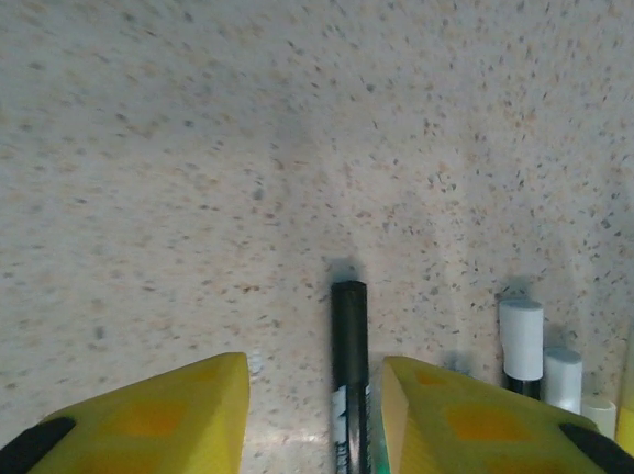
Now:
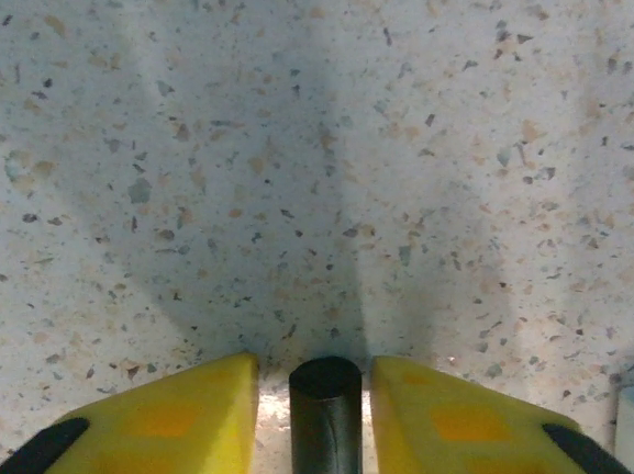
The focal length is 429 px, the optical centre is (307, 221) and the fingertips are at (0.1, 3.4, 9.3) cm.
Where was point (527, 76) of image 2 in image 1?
[439, 142]
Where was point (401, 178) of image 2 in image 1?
[383, 189]
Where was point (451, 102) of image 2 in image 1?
[402, 151]
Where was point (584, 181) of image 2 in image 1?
[470, 191]
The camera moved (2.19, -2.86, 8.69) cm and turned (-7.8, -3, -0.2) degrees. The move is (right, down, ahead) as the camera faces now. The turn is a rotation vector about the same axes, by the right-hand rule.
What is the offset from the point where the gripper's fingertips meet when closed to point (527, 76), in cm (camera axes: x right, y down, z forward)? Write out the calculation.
Same point in image 1: (439, 142)
Lens distortion: small
Corrected for the turn = (439, 142) rotated by (7.8, 3, 0.2) degrees = (470, 78)
Shift in x = 470 − 527 = -57 px
Pixels from centre = 470 − 307 = 163 px
Depth = (focal length × move right − pixels from centre × move ahead) ÷ shift = (429 × 2.19 − 163 × 8.69) ÷ (-57) = (939.51 − 1416.47) ÷ (-57) = -476.96 ÷ (-57) = 8.4 cm
Right of the camera = (x − centre x) × depth ÷ focal length = (527 − 307) × 8.4 ÷ 429 = 4.3 cm
Down from the camera = (y − centre y) × depth ÷ focal length = (76 − 221) × 8.4 ÷ 429 = -2.8 cm
Offset = (right, down, depth) − fingertips = (4.3, -2.8, 8.4) − (0.1, 3.4, 9.3) = (4.2, -6.2, -0.9) cm
Would closing now pinch that exact spot? no
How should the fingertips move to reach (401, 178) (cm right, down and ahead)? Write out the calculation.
Same point in image 1: (383, 189)
Lens distortion: small
Corrected for the turn = (383, 189) rotated by (7.8, 3, 0.2) degrees = (408, 129)
Shift in y = 129 − 178 = -49 px
Pixels from centre = 129 − 221 = -92 px
Depth = (focal length × move down − pixels from centre × move ahead) ÷ shift = (429 × (-2.86) − (-92) × 8.69) ÷ (-49) = (-1226.94 − (-799.48)) ÷ (-49) = -427.46 ÷ (-49) = 8.7 cm
Right of the camera = (x − centre x) × depth ÷ focal length = (401 − 307) × 8.7 ÷ 429 = 1.9 cm
Down from the camera = (y − centre y) × depth ÷ focal length = (178 − 221) × 8.7 ÷ 429 = -0.9 cm
Offset = (right, down, depth) − fingertips = (1.9, -0.9, 8.7) − (0.1, 3.4, 9.3) = (1.8, -4.3, -0.6) cm
Would closing now pinch that exact spot? no
